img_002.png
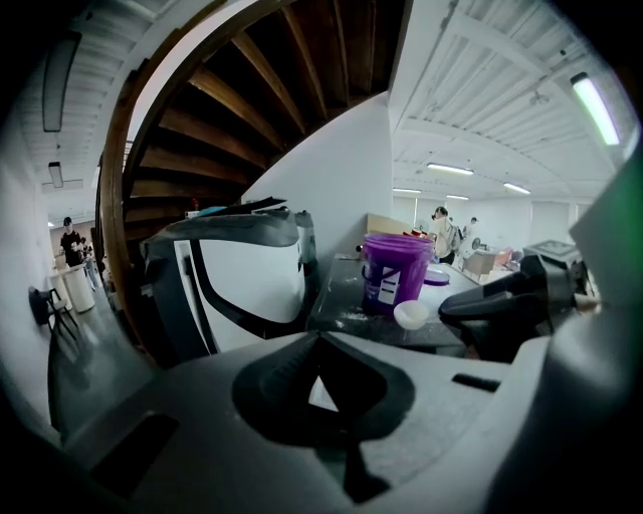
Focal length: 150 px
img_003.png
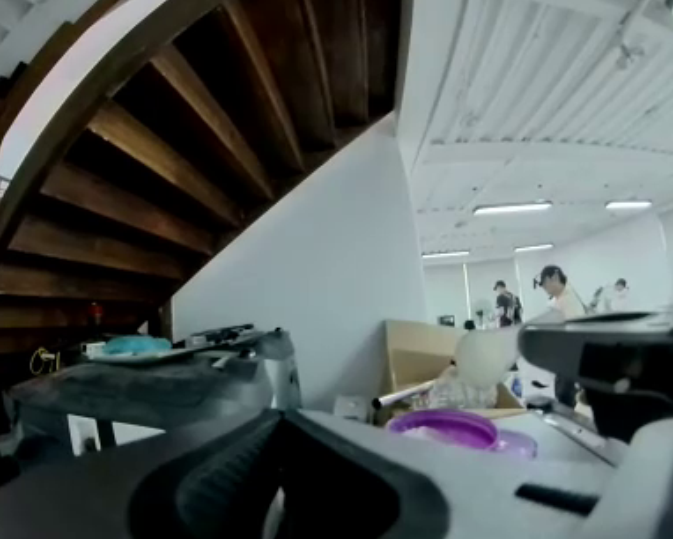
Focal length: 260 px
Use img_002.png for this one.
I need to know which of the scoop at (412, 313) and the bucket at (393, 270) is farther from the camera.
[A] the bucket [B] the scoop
A
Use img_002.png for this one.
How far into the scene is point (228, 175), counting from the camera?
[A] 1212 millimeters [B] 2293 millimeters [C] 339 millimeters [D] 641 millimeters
A
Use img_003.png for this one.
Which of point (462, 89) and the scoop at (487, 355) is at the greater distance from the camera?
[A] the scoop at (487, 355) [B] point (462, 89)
B
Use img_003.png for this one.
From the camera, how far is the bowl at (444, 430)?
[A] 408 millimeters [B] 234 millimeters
A
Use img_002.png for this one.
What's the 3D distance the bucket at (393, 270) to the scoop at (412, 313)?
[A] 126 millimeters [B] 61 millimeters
A
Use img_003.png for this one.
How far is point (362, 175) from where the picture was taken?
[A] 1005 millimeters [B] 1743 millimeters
B
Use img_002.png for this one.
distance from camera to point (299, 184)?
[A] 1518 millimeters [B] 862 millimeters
A
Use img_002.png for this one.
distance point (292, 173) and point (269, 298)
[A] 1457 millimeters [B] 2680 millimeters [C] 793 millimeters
A
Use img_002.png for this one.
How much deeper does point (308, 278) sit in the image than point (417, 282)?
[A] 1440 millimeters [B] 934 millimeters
B
